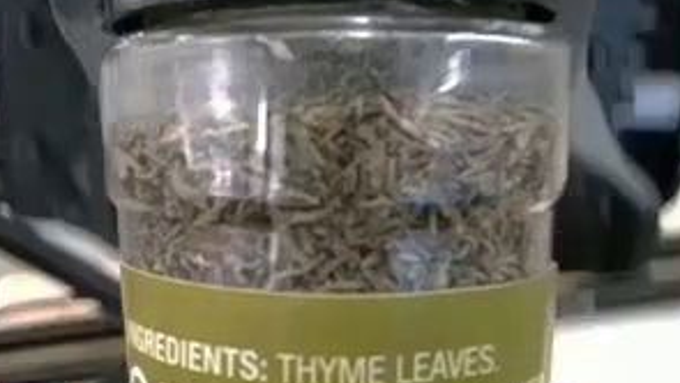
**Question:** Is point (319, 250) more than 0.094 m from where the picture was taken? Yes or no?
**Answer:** No.

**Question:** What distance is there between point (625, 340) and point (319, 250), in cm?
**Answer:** 57.1 cm.

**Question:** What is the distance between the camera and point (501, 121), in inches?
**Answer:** 2.6 in.

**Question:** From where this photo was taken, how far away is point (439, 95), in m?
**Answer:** 0.063 m.

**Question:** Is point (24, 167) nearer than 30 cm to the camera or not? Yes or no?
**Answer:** Yes.

